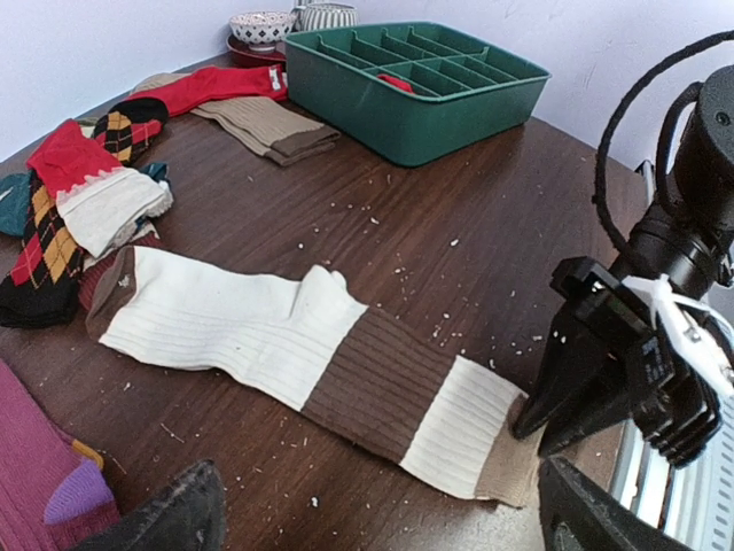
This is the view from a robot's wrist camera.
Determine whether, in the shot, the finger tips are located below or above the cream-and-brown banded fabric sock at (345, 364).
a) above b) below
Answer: b)
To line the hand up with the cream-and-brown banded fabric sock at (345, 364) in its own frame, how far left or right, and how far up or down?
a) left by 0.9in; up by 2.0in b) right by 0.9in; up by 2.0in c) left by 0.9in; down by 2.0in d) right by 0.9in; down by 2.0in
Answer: c)
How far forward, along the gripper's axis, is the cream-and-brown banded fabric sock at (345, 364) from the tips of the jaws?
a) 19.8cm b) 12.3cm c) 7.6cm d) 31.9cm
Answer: b)
